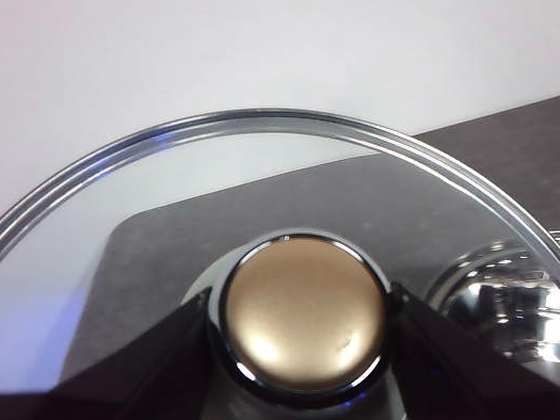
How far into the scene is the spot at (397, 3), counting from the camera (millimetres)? 719 mm
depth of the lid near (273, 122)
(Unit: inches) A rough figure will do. 7 in
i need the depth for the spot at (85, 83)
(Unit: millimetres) 743 mm
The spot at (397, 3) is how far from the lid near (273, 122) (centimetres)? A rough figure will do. 63 cm
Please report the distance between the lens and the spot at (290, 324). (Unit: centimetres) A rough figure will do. 10 cm
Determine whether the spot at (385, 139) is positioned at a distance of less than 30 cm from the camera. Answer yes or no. yes
